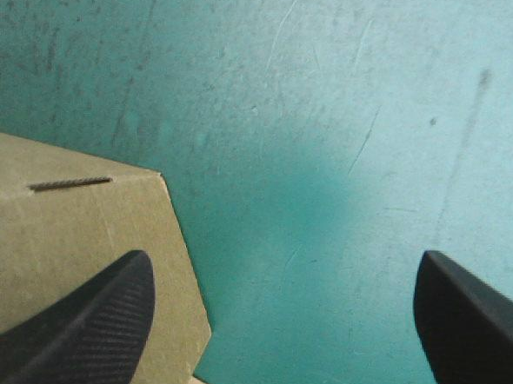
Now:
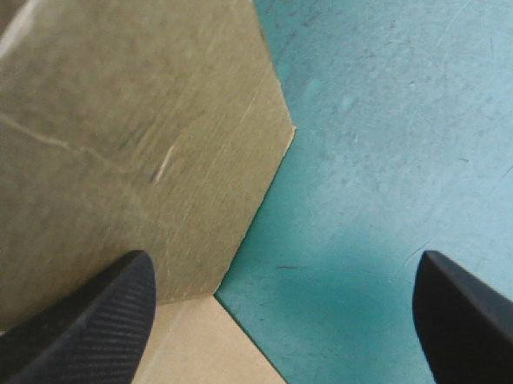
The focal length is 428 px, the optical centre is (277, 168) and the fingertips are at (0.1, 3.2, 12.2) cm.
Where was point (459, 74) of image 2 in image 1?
[293, 90]
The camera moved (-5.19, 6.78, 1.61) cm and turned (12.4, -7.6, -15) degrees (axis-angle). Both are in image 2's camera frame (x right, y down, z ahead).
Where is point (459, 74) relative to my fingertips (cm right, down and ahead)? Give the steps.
In image 1: (293, 90)
Lens distortion: small
Corrected for the turn = (293, 90) rotated by (-12.4, 7.6, 15) degrees = (357, 196)
Shift in y = 196 - 74 = 122 px
Pixels from centre = 196 - 168 = 28 px
Depth = (focal length * move down - pixels from centre * move ahead) / shift = (428 * 6.78 - 28 * 1.61) / 122 = (2901.84 - 45.08) / 122 = 2856.76 / 122 = 23.4 cm
Right of the camera ≈ 9.8 cm
Down from the camera ≈ -5.1 cm
Offset = (right, down, depth) - fingertips = (9.8, -5.1, 23.4) - (0.1, 3.2, 12.2) = (9.7, -8.3, 11.2) cm
Between the fingers? no
